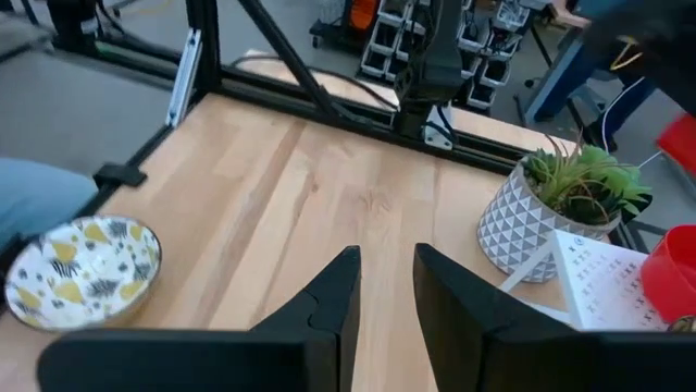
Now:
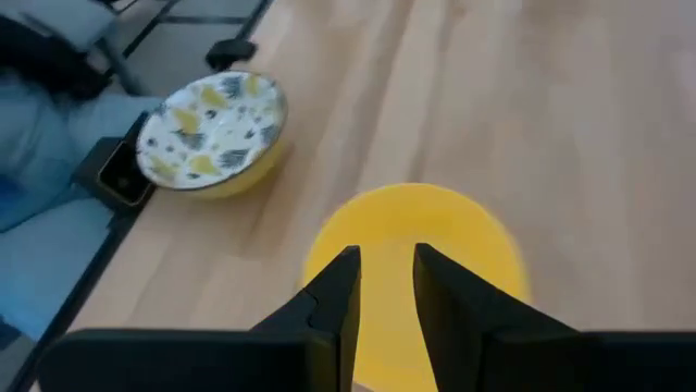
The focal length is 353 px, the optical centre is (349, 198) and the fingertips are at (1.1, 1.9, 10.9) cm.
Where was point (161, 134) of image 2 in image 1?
[34, 264]
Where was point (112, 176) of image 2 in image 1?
out of view
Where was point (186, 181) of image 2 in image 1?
[50, 310]
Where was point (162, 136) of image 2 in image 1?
[35, 266]
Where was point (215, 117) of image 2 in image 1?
[94, 249]
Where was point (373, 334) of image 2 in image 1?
out of view
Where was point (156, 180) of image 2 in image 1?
[22, 316]
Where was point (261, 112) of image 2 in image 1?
[138, 251]
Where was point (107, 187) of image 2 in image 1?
out of view
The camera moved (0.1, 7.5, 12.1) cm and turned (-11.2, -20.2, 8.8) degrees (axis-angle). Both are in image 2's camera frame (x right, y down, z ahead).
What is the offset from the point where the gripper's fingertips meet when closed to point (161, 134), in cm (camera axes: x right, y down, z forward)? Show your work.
Same point in image 1: (34, 264)
Lens distortion: small
Corrected for the turn = (34, 264) rotated by (11.2, 20.2, -8.8) degrees = (219, 217)
Parallax in y = 217 − 134 = 83 px
Pixels from centre = 217 − 198 = 19 px
Depth = (focal length × move down − pixels from centre × move ahead) / parallax = (353 × 7.5 − 19 × 12.1) / 83 = (2647.5 − 229.9) / 83 = 2417.6 / 83 = 29.1 cm
Right of the camera = (x − centre x) × depth / focal length = (161 − 349) × 29.1 / 353 = -15.5 cm
Down from the camera = (y − centre y) × depth / focal length = (134 − 198) × 29.1 / 353 = -5.3 cm
From the fingertips = (right, down, depth) − fingertips = (-15.5, -5.3, 29.1) − (1.1, 1.9, 10.9) = (-16.6, -7.2, 18.2) cm
Is that point where the fingertips would close? no
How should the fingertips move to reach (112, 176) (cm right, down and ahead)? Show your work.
Same point in image 1: out of view, so can't triangulate
Depth by eye ≈ 27.6 cm
Right of the camera ≈ -18.7 cm
Down from the camera ≈ -1.7 cm
From the fingertips = (right, down, depth) − fingertips = (-18.7, -1.7, 27.6) − (1.1, 1.9, 10.9) = (-19.8, -3.6, 16.7) cm
Is that point where the fingertips would close? no
